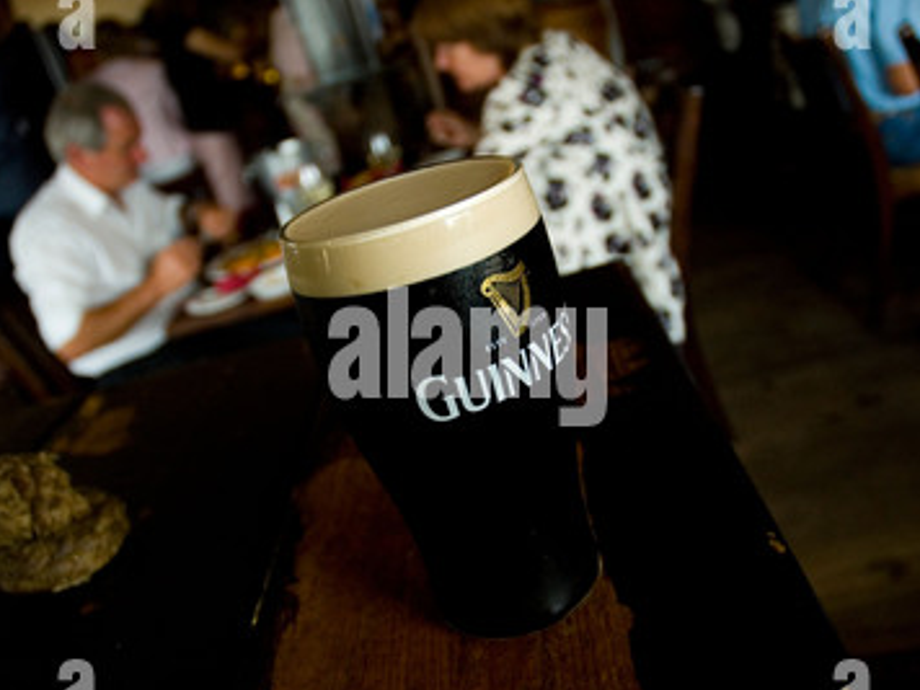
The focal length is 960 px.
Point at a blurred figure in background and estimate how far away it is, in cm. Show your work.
Position in the image: (107, 239)
Edges: (96, 83), (115, 370)
Apparent size = √((115 - 96)² + (370 - 83)²) = 288 px
True size ≈ 82.5 cm
Depth = focal length · true size / apparent size = 960 · 82.5 / 288 = 275.0 cm
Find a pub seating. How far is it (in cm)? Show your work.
Position in the image: (864, 156)
Edges: (815, 37), (885, 321)
Apparent size = √((885 - 815)² + (321 - 37)²) = 292 px
True size ≈ 86.7 cm
Depth = focal length · true size / apparent size = 960 · 86.7 / 292 = 285.0 cm
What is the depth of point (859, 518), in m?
2.144
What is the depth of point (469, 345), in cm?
68.8
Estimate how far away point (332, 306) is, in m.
0.697
